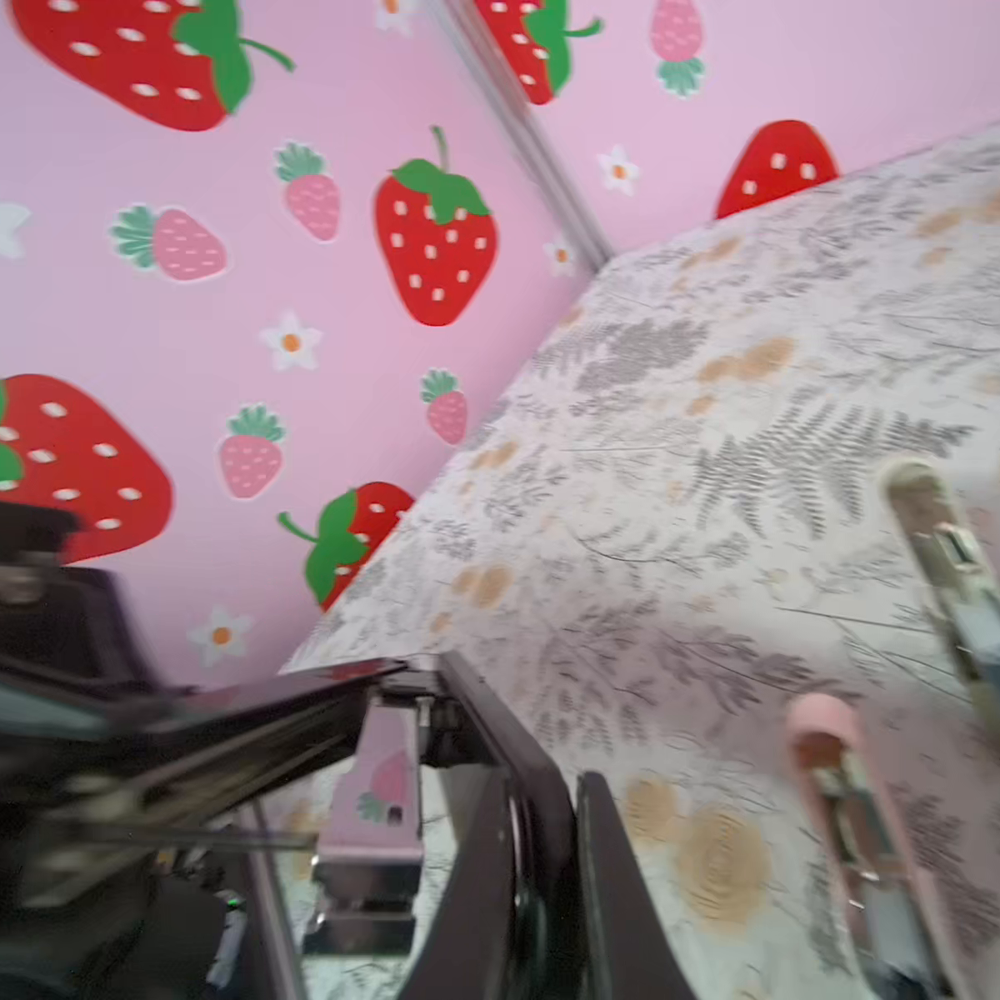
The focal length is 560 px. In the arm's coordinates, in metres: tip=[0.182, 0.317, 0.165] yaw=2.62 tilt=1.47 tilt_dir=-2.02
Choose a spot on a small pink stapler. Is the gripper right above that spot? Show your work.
Small pink stapler: at (853, 813)
Where the gripper would land: (543, 805)
Offset right in the picture ≈ 0.032 m
Offset up in the picture ≈ 0.037 m
Picture right, in the arm's axes = (cos(yaw), sin(yaw)) = (cos(2.62), sin(2.62)) = (-0.867, 0.498)
Picture up, in the arm's axes = (-sin(yaw), cos(yaw)) = (-0.498, -0.867)
Move = offset right × picture right + offset up × picture up = 0.032 × (-0.867, 0.498) + 0.037 × (-0.498, -0.867) = (-0.046, -0.016) m
Goal = tip + move = (0.182, 0.317) + (-0.046, -0.016) = (0.136, 0.301) m
Length of the move = √((-0.046)² + (-0.016)²) = 0.049 m
Lined up (within 0.02 m)? 0.049 ≥ 0.02, so no
